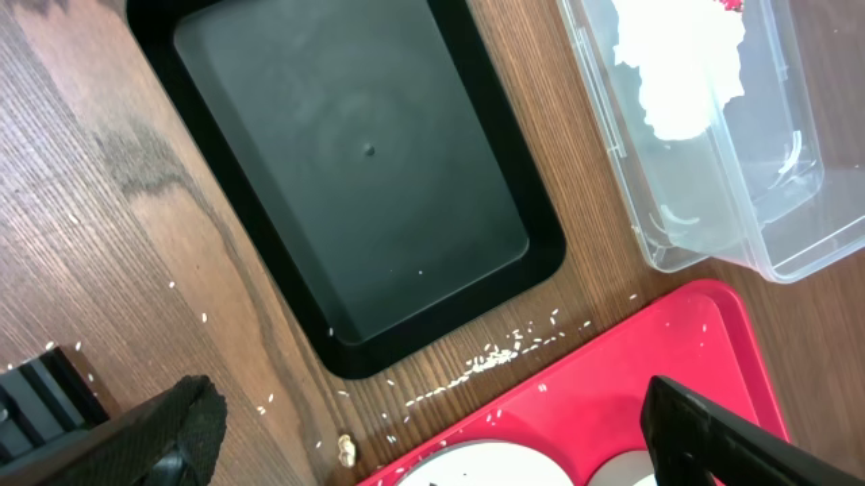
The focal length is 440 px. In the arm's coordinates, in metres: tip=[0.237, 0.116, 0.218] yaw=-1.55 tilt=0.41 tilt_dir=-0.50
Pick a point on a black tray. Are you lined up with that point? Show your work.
Black tray: pixel (338, 93)
Spot straight below the gripper: (365, 257)
Gap right in the image ≈ -0.018 m
Gap up in the image ≈ 0.114 m
Image right, in the arm's axes = (cos(yaw), sin(yaw)) = (cos(-1.55), sin(-1.55)) = (0.021, -1.000)
Image up, in the arm's axes = (-sin(yaw), cos(yaw)) = (1.000, 0.021)
Move = gap right · image right + gap up · image up = -0.018 · (0.021, -1.000) + 0.114 · (1.000, 0.021) = (0.114, 0.020) m
Goal = tip + move = (0.237, 0.116) + (0.114, 0.020) = (0.351, 0.136) m
Distance to move = √(0.114² + 0.020²) = 0.116 m
Lined up (within 0.02 m)? 0.116 ≥ 0.02, so no
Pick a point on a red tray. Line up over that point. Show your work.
Red tray: pixel (569, 416)
Spot straight below the gripper: (365, 257)
Gap right in the image ≈ 0.173 m
Gap up in the image ≈ -0.141 m
Image right, in the arm's axes = (cos(yaw), sin(yaw)) = (cos(-1.55), sin(-1.55)) = (0.021, -1.000)
Image up, in the arm's axes = (-sin(yaw), cos(yaw)) = (1.000, 0.021)
Move = gap right · image right + gap up · image up = 0.173 · (0.021, -1.000) + (-0.141) · (1.000, 0.021) = (-0.137, -0.176) m
Goal = tip + move = (0.237, 0.116) + (-0.137, -0.176) = (0.100, -0.060) m
Distance to move = √((-0.137)² + (-0.176)²) = 0.223 m
Lined up before the move (within 0.02 m)? 0.223 ≥ 0.02, so no
